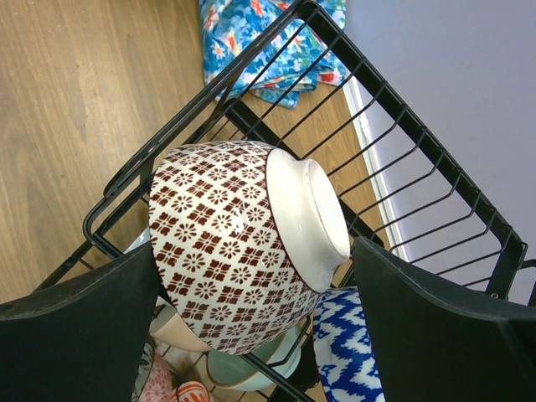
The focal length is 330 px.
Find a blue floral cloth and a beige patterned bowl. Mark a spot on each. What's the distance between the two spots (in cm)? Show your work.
Blue floral cloth: at (231, 23), depth ~ 42.9 cm
Beige patterned bowl: at (249, 242), depth ~ 13.0 cm
Difference across the image ~ 25.5 cm
Depth difference = 42.9 - 13.0 = 29.9 cm
Straight-line distance = sqrt(difference across the image**2 + depth difference**2) = sqrt(25.5**2 + 29.9**2) = 39.3 cm
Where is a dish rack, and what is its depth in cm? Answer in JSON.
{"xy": [499, 264], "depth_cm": 27.6}
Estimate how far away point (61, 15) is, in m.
0.39
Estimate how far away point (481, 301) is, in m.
0.08
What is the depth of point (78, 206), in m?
0.37
